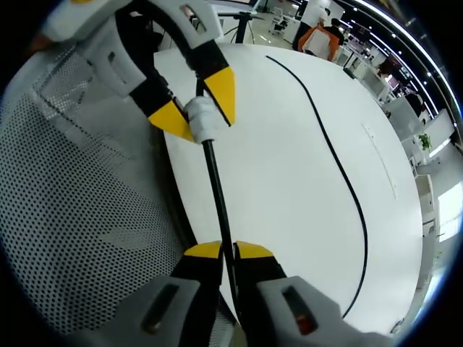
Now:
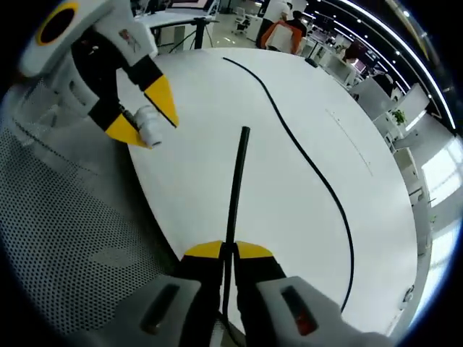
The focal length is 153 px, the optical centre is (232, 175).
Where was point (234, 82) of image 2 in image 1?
[277, 82]
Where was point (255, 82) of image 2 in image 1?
[298, 86]
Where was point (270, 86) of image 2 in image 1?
[312, 91]
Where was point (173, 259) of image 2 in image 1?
hidden
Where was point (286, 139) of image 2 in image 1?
[324, 148]
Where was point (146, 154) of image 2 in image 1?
[184, 144]
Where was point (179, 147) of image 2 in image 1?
[218, 139]
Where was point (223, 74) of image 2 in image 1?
[266, 72]
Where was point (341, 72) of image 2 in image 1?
[375, 87]
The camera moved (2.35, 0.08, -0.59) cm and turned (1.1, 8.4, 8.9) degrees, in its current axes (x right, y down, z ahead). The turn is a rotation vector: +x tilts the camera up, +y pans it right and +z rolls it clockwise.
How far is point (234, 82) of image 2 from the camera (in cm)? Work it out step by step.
Match in image 1: (277, 82)
Lens distortion: too large to triangulate
Depth by eye ≈ 35.3 cm
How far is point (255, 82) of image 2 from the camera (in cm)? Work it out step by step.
Match in image 1: (298, 86)
Lens distortion: too large to triangulate
Depth by eye ≈ 37.9 cm
